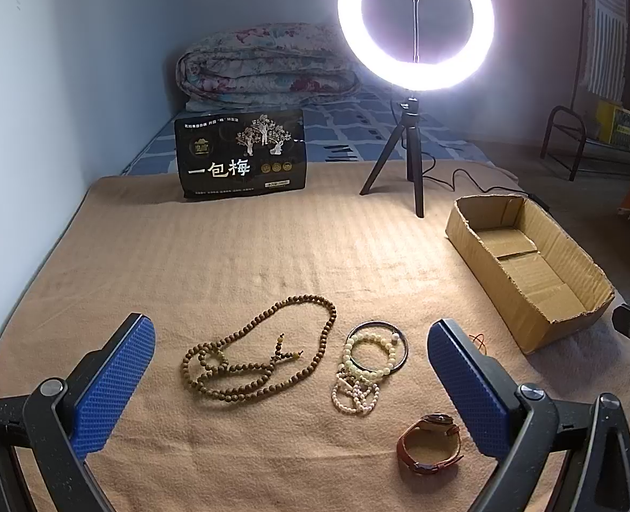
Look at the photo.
the point at (123, 252) ↔ the rolled quilt at (265, 66) distance ... 0.940 meters
dist the black snack bag at (241, 160) to the tripod at (412, 146) ... 0.305 meters
distant one of the tripod at (412, 146), the brown leather watch at (429, 444) ... the tripod
estimated depth of the black snack bag at (241, 160) ... 0.564 meters
